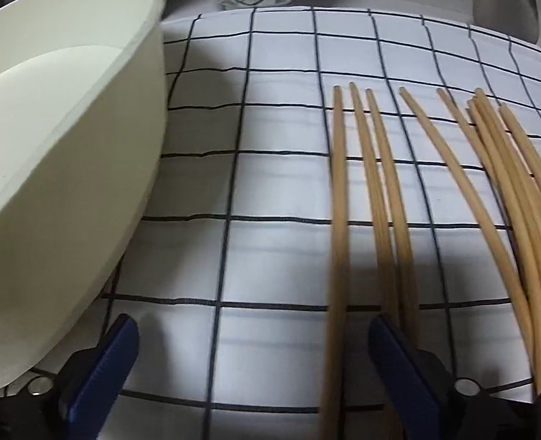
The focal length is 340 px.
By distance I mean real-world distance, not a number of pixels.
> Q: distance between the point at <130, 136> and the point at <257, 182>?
About 7.1 cm
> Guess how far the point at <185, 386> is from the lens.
About 10.7 cm
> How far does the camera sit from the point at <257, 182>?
About 15.7 cm
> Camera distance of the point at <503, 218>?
About 14.7 cm
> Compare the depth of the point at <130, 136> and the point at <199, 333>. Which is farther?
The point at <199, 333>
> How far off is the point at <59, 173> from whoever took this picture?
About 6.6 cm
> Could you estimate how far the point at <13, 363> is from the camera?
About 8.0 cm
